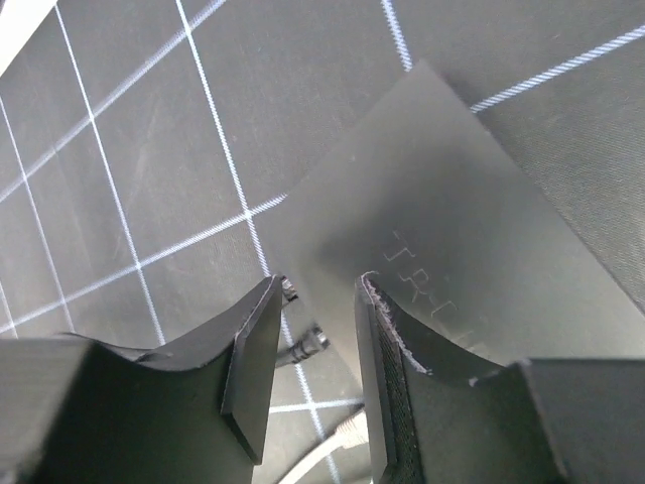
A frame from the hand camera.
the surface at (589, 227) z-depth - 5.5 in
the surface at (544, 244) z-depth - 4.9 in
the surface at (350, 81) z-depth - 6.9 in
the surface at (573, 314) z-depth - 4.9 in
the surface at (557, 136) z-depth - 5.5 in
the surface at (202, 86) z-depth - 8.5 in
